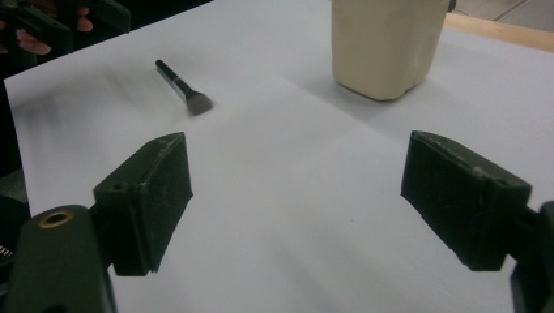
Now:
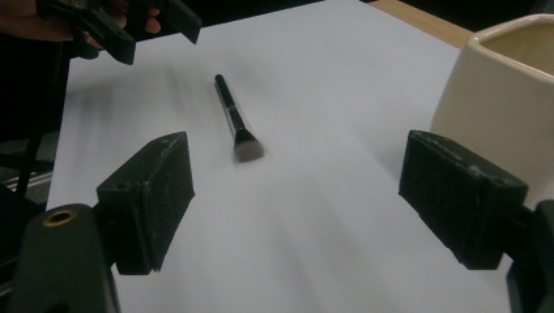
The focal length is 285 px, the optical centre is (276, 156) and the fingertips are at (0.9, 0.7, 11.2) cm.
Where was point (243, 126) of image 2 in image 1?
[189, 88]
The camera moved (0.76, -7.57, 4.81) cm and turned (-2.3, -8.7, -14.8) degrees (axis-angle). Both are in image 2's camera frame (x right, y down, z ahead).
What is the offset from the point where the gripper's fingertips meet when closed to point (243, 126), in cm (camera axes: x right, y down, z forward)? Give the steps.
Same point in image 1: (189, 88)
Lens distortion: small
Corrected for the turn = (189, 88) rotated by (2.3, 8.7, 14.8) degrees = (254, 64)
Shift in y = 64 - 126 = -62 px
Pixels from centre = 64 - 156 = -92 px
Depth = (focal length * move down - pixels from centre * move ahead) / shift = (285 * (-7.57) - (-92) * 4.81) / (-62) = (-2157.45 - (-442.52)) / (-62) = -1714.93 / (-62) = 27.7 cm
Right of the camera = (x - centre x) * depth / focal length = (243 - 276) * 27.7 / 285 = -3.2 cm
Down from the camera = (y - centre y) * depth / focal length = (126 - 156) * 27.7 / 285 = -2.9 cm
Offset = (right, down, depth) - fingertips = (-3.2, -2.9, 27.7) - (0.9, 0.7, 11.2) = (-4.1, -3.6, 16.5) cm
Is that point where the fingertips would close? no
